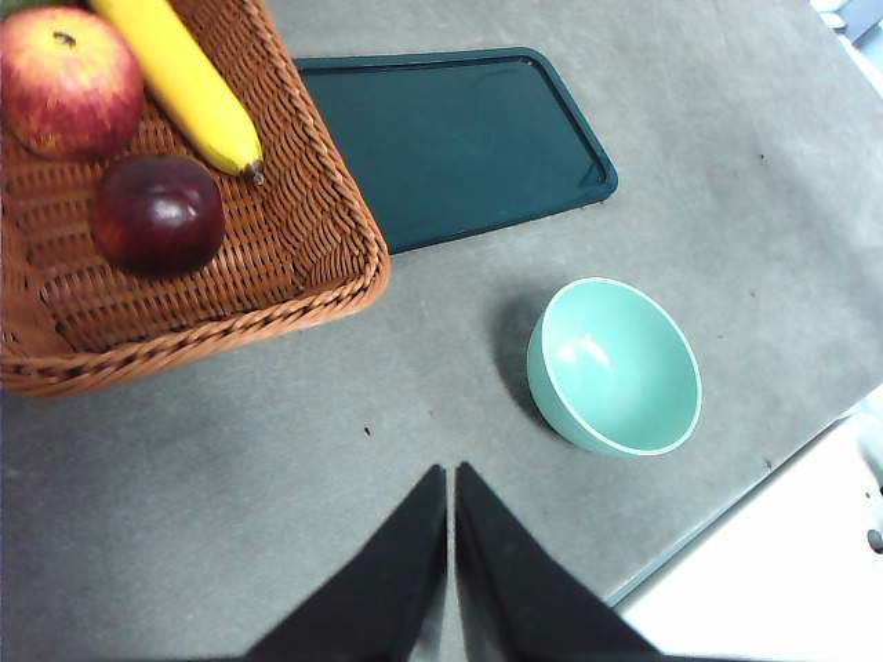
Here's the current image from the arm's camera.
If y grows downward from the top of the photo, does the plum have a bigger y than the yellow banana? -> Yes.
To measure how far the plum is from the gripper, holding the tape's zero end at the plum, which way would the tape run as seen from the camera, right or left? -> Right.
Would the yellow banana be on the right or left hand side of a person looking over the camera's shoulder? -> Left.
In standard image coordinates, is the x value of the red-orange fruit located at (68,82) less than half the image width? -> Yes.
